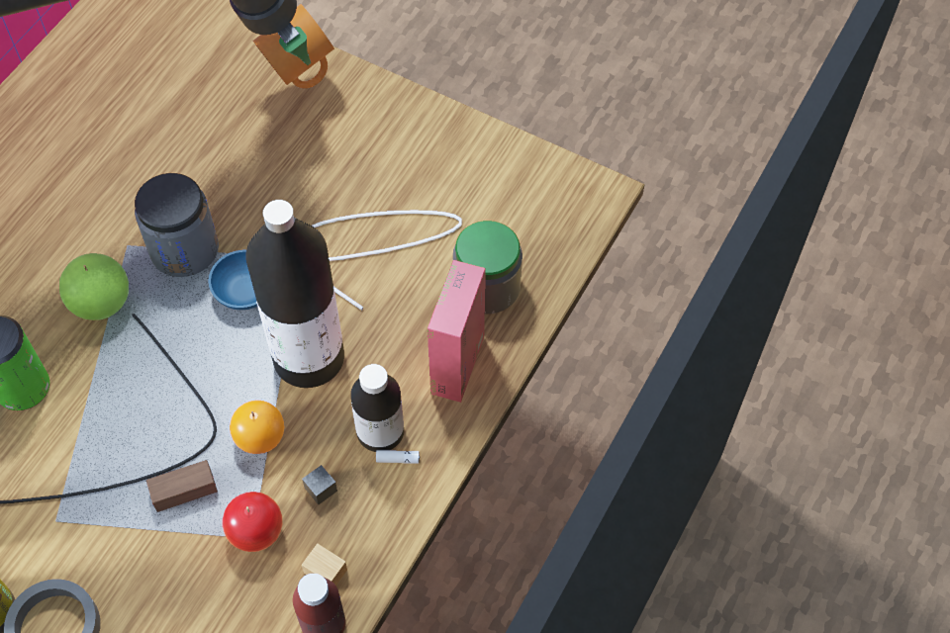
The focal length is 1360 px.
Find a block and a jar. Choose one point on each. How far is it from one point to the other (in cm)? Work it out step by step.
Block: pixel (325, 564), depth ≈ 150.7 cm
Jar: pixel (176, 225), depth ≈ 162.8 cm
Gap in the image plane ≈ 42.9 cm
Depth gap = 162.8 - 150.7 = 12.1 cm
Distance = √(gap in the image plane² + depth gap²) = √(42.9² + 12.1²) = 44.6 cm
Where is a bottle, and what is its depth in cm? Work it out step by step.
Position in the image: (296, 298)
Opposite edges: (257, 303), (332, 284)
Apparent size = √((332 - 257)² + (303 - 284)²) = 77 px
True size ≈ 8.4 cm
Depth = focal length · true size / apparent size = 1360 · 8.4 / 77 = 148.4 cm
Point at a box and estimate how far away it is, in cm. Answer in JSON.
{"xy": [456, 330], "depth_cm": 150.3}
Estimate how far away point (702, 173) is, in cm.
262.7
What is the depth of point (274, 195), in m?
1.789
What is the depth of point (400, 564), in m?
1.536
